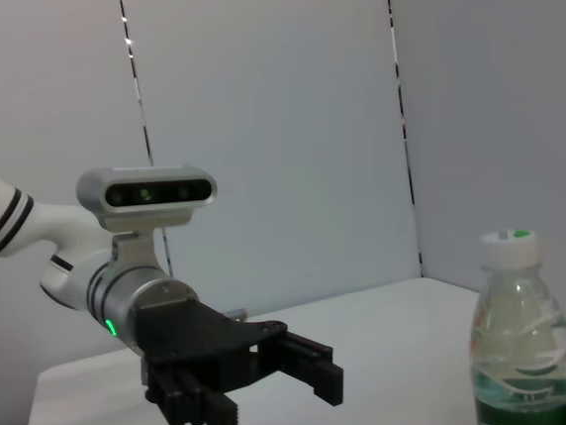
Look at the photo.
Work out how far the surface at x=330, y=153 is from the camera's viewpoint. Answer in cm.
~92.5 cm.
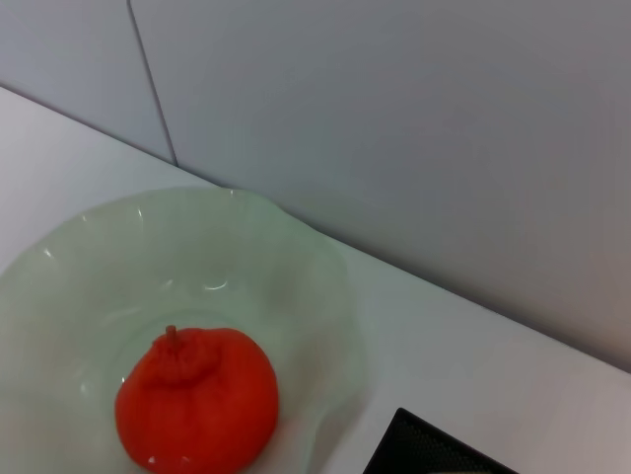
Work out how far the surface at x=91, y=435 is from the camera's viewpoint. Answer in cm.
~34.0 cm.
